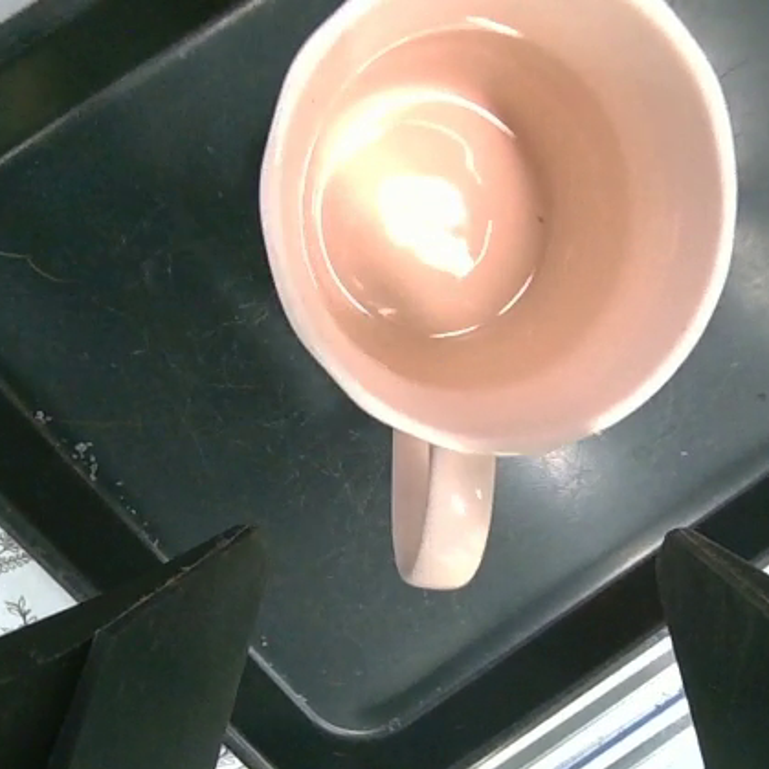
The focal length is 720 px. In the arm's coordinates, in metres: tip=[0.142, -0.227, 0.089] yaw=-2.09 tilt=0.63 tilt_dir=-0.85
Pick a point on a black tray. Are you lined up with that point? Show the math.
Black tray: at (105, 349)
Spot straight below the gripper: (459, 538)
Error right in the image ≈ -0.083 m
Error up in the image ≈ 0.031 m
Image right, in the arm's axes = (cos(yaw), sin(yaw)) = (cos(-2.09), sin(-2.09)) = (-0.496, -0.868)
Image up, in the arm's axes = (-sin(yaw), cos(yaw)) = (0.868, -0.496)
Move = error right × image right + error up × image up = -0.083 × (-0.496, -0.868) + 0.031 × (0.868, -0.496) = (0.068, 0.057) m
Goal = tip + move = (0.142, -0.227) + (0.068, 0.057) = (0.210, -0.170) m
Distance to move = √(0.068² + 0.057²) = 0.089 m
Lined up (within 0.02 m)? 0.089 ≥ 0.02, so no
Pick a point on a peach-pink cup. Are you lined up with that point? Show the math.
Peach-pink cup: at (501, 202)
Spot straight below the gripper: (459, 538)
Error right in the image ≈ 0.025 m
Error up in the image ≈ 0.069 m
Image right, in the arm's axes = (cos(yaw), sin(yaw)) = (cos(-2.09), sin(-2.09)) = (-0.496, -0.868)
Image up, in the arm's axes = (-sin(yaw), cos(yaw)) = (0.868, -0.496)
Move = error right × image right + error up × image up = 0.025 × (-0.496, -0.868) + 0.069 × (0.868, -0.496) = (0.047, -0.056) m
Goal = tip + move = (0.142, -0.227) + (0.047, -0.056) = (0.189, -0.283) m
Distance to move = √(0.047² + (-0.056)²) = 0.073 m
Lined up (within 0.02 m)? 0.073 ≥ 0.02, so no
